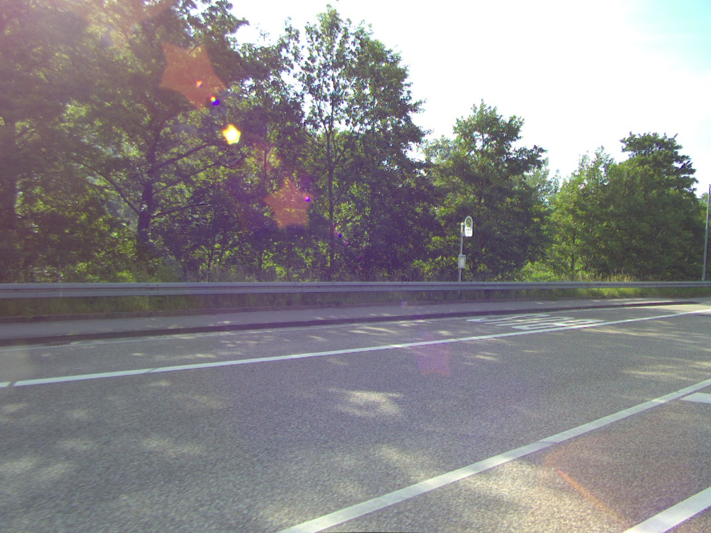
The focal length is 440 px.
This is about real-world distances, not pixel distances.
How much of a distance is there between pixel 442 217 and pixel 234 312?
11388mm

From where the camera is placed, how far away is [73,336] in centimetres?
893

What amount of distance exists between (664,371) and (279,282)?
31.7 feet

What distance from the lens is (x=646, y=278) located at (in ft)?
94.3

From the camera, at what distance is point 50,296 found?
10393 mm

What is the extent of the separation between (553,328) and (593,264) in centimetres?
1729

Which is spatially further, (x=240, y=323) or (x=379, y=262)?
(x=379, y=262)

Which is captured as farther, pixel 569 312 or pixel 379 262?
pixel 379 262

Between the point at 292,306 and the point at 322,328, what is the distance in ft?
8.66

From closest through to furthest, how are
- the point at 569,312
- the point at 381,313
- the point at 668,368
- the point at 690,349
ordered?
the point at 668,368 < the point at 690,349 < the point at 381,313 < the point at 569,312

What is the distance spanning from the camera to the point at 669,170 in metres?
34.1

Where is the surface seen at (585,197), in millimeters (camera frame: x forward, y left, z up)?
(27582, -14824, 4263)

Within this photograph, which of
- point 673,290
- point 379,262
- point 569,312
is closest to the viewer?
point 569,312

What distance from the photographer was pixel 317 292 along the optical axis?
13798mm

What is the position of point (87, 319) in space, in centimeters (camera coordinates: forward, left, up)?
(1017, 605, -114)

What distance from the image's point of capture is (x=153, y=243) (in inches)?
619

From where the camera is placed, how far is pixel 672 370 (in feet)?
21.8

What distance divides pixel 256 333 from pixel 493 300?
1079 cm

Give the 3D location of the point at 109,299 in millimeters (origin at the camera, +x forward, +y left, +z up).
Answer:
(10938, 5984, -775)

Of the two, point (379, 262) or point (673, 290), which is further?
point (673, 290)

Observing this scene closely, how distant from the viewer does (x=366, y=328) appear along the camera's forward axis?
10.8 metres

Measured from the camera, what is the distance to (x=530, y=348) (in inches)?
331

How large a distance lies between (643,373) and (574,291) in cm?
1508
